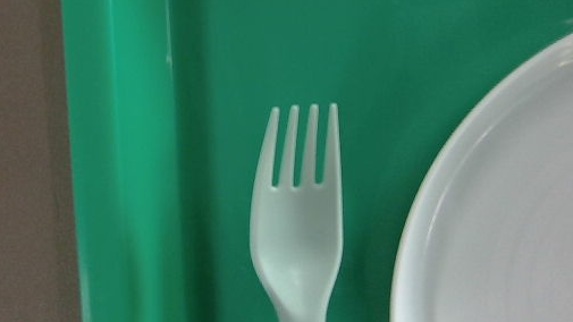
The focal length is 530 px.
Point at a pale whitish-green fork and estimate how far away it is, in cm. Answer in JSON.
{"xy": [295, 222], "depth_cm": 15.0}
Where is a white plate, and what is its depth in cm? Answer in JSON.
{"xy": [510, 282], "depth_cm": 16.9}
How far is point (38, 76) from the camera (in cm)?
18.0
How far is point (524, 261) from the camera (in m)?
0.168
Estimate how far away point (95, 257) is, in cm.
14.7
